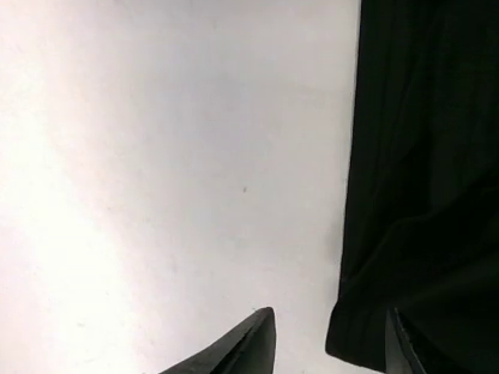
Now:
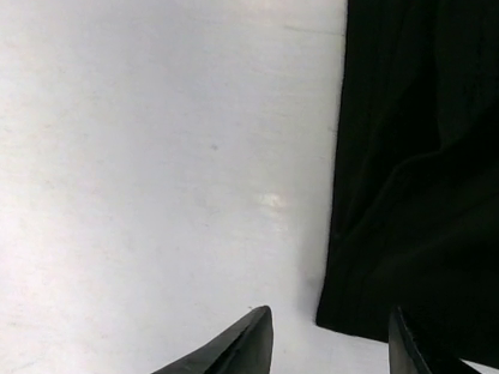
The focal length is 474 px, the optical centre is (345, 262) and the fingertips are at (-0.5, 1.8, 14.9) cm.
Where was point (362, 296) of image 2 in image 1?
[366, 332]
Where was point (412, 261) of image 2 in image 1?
[409, 306]
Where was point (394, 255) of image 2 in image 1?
[393, 299]
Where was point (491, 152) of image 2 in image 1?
[481, 215]
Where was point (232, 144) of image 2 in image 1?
[259, 188]
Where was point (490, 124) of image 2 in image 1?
[480, 189]
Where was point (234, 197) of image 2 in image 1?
[260, 235]
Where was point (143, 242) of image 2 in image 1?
[184, 266]
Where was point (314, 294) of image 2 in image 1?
[325, 325]
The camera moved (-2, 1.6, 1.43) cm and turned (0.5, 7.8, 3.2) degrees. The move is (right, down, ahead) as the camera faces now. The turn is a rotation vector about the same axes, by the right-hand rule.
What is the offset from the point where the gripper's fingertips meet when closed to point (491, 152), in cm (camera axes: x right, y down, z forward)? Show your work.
Same point in image 1: (481, 215)
Lens distortion: small
Corrected for the turn = (481, 215) rotated by (-0.5, -7.8, -3.2) degrees = (411, 215)
Parallax in x = 411 − 491 = -80 px
Pixels from centre = 411 − 345 = 66 px
Depth = (focal length × move right − pixels from centre × move ahead) / parallax = (474 × (-2) − 66 × 1.43) / (-80) = (-948 − 94.38) / (-80) = -1042.38 / (-80) = 13.0 cm
Right of the camera = (x − centre x) × depth / focal length = (491 − 345) × 13.0 / 474 = 4.0 cm
Down from the camera = (y − centre y) × depth / focal length = (152 − 262) × 13.0 / 474 = -3.0 cm
From the fingertips = (right, down, depth) − fingertips = (4.0, -3.0, 13.0) − (-0.5, 1.8, 14.9) = (4.5, -4.8, -1.9) cm
If I closed now, would that point be between the fingertips? no
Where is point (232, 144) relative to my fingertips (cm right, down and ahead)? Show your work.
Same point in image 1: (259, 188)
Lens distortion: small
Corrected for the turn = (259, 188) rotated by (-0.5, -7.8, -3.2) degrees = (186, 197)
Parallax in y = 197 − 144 = 53 px
Pixels from centre = 197 − 262 = -65 px
Depth = (focal length × move down − pixels from centre × move ahead) / parallax = (474 × 1.6 − (-65) × 1.43) / 53 = (758.4 − (-92.95)) / 53 = 851.35 / 53 = 16.1 cm
Right of the camera = (x − centre x) × depth / focal length = (232 − 345) × 16.1 / 474 = -3.8 cm
Down from the camera = (y − centre y) × depth / focal length = (144 − 262) × 16.1 / 474 = -4.0 cm
From the fingertips = (right, down, depth) − fingertips = (-3.8, -4.0, 16.1) − (-0.5, 1.8, 14.9) = (-3.3, -5.8, 1.2) cm
If I closed now, would that point be between the fingertips? no
